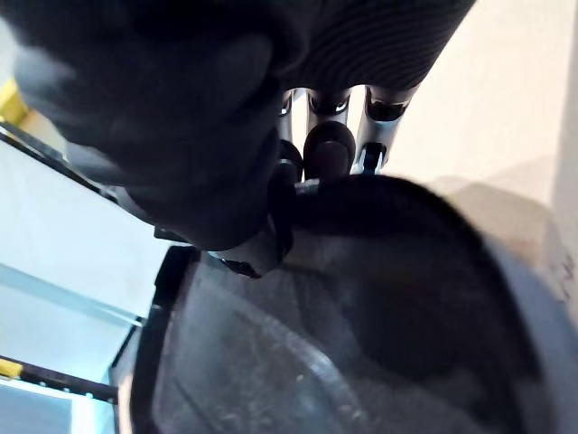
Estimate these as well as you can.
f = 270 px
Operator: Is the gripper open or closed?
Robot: The gripper is closed on the rim of the large dark object.
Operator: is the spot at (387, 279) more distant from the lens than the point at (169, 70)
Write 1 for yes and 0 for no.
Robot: 1
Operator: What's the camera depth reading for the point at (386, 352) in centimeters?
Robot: 13
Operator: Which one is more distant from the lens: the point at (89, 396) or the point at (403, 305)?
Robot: point at (89, 396)
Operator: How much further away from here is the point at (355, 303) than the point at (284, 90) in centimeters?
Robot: 7
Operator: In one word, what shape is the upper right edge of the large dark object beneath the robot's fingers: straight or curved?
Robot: Curved
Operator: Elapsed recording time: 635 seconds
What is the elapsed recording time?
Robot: The elapsed recording time is 635 seconds.
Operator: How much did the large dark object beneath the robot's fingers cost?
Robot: I can't tell its price from the photo.
